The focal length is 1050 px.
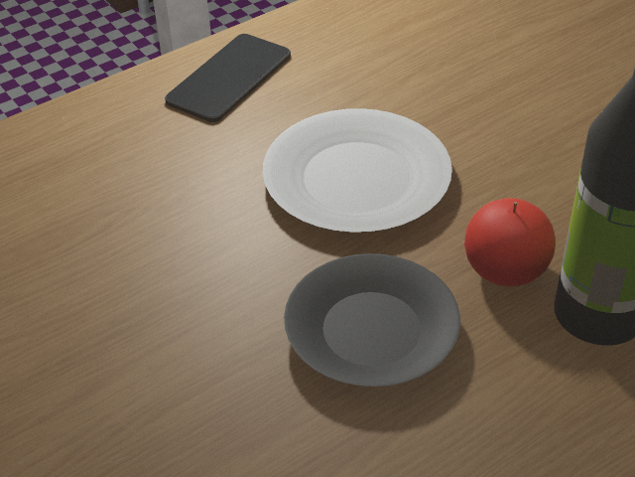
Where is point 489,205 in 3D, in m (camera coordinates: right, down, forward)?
(0.147, -0.028, 0.899)

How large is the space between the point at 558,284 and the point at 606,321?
0.06m

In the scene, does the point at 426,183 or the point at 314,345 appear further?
the point at 426,183

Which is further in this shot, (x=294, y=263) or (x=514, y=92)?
(x=514, y=92)

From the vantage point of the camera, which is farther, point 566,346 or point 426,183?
point 426,183

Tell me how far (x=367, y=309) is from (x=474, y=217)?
121 millimetres

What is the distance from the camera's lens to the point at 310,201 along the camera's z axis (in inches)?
39.07

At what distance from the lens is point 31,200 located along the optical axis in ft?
3.33

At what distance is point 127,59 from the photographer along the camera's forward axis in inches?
101.70

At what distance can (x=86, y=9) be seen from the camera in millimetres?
2749

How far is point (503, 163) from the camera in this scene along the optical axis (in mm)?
1037

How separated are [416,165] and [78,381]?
385 mm

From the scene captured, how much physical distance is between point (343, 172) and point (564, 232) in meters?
0.22

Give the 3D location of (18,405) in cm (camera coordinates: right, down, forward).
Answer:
(-23.8, 13.3, 83.8)

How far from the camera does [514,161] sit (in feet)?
3.41

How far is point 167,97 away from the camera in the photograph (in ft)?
3.65

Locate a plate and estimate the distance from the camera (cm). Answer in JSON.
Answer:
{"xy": [372, 320], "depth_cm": 88.9}

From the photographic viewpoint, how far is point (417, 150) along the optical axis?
1.04m
